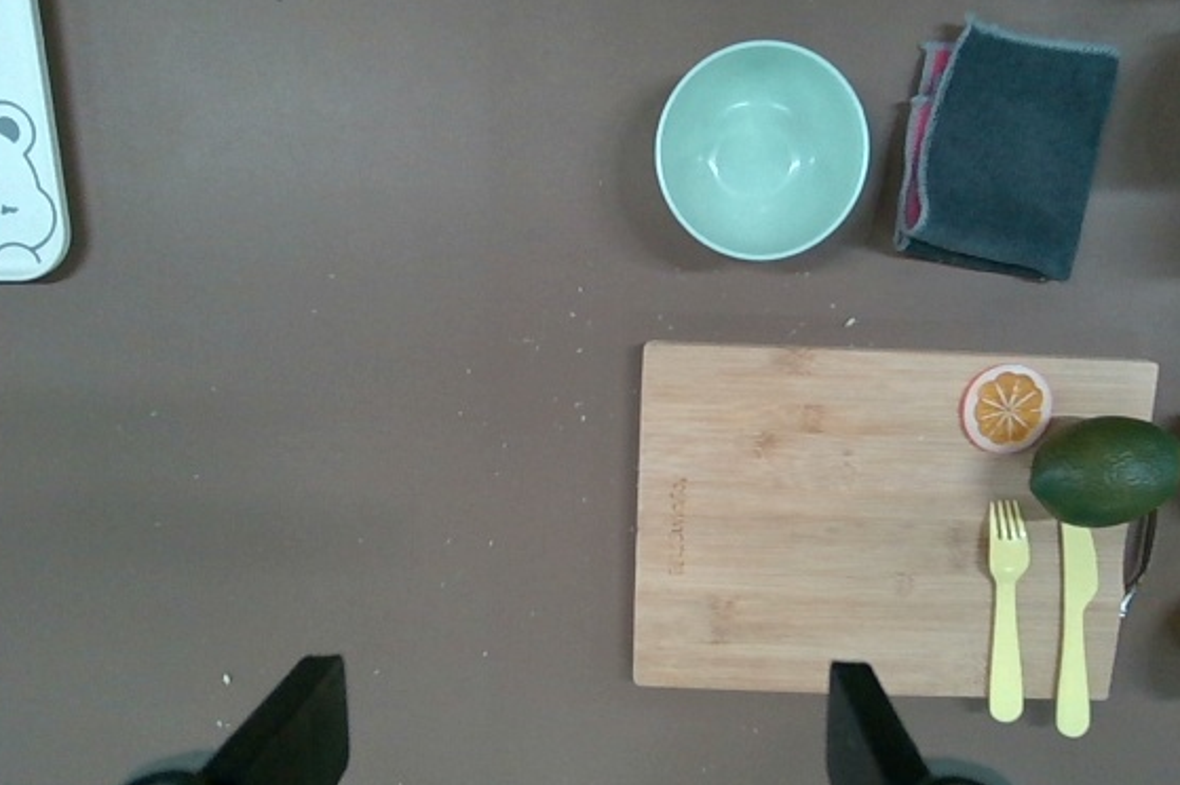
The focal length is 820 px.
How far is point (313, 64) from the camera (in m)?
0.51
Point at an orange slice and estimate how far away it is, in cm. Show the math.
Pixel: (1007, 401)
Opposite edges: (999, 452), (1014, 363)
Size in the image = √((1014 − 999)² + (452 − 363)²) = 90 px
Physical size ≈ 5.8 cm
Depth = focal length × physical size ÷ size in the image = 820 × 5.8 ÷ 90 = 52.8 cm
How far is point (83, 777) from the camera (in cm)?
60.0
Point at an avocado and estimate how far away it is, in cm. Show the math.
Pixel: (1105, 469)
Opposite edges: (1107, 416), (1107, 526)
Size in the image = 526 − 416 = 110 px
Physical size ≈ 6.5 cm
Depth = focal length × physical size ÷ size in the image = 820 × 6.5 ÷ 110 = 48.5 cm
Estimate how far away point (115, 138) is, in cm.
51.5
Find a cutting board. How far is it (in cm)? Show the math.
Pixel: (815, 484)
Opposite edges: (888, 688), (900, 351)
Size in the image = √((900 − 888)² + (688 − 351)²) = 337 px
Physical size ≈ 23.4 cm
Depth = focal length × physical size ÷ size in the image = 820 × 23.4 ÷ 337 = 56.9 cm
